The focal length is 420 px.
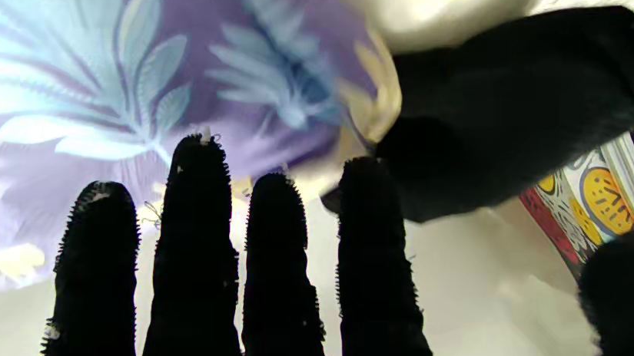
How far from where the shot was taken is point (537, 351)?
85.8cm

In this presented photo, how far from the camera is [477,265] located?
90.8 cm

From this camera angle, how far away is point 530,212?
1.023 meters

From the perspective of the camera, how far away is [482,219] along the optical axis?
0.963 metres

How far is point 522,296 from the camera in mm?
902

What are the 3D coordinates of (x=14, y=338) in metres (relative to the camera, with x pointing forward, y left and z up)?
(0.504, 0.383, -0.204)

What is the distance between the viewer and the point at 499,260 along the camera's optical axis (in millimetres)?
928

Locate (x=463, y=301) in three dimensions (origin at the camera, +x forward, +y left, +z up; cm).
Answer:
(86.4, -28.4, -24.1)

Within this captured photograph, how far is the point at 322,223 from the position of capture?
853mm

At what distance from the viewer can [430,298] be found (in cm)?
85.1

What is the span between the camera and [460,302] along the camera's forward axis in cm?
86.1
